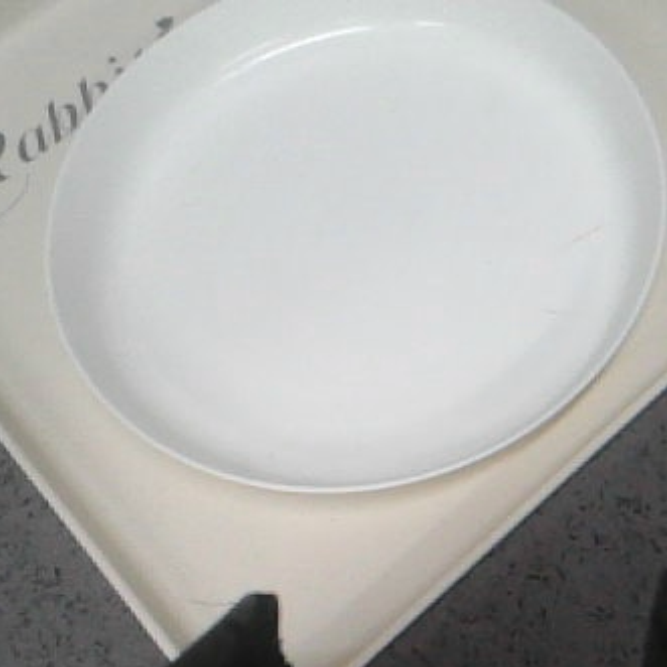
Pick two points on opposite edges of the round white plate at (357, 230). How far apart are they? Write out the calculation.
Real span ≈ 18.3 cm
Edges: (49, 244), (659, 244)
Apparent span = 659 - 49 = 610 px
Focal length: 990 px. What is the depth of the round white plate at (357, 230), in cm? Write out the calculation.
Distance = focal length * real span / apparent span = 990 * 18.3 / 610 = 29.7 cm
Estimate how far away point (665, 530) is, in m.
0.272
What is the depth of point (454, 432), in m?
0.283
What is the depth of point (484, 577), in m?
0.270
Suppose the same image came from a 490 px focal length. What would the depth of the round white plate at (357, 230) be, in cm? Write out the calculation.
Distance = focal length * real span / apparent span = 490 * 18.3 / 610 = 14.7 cm
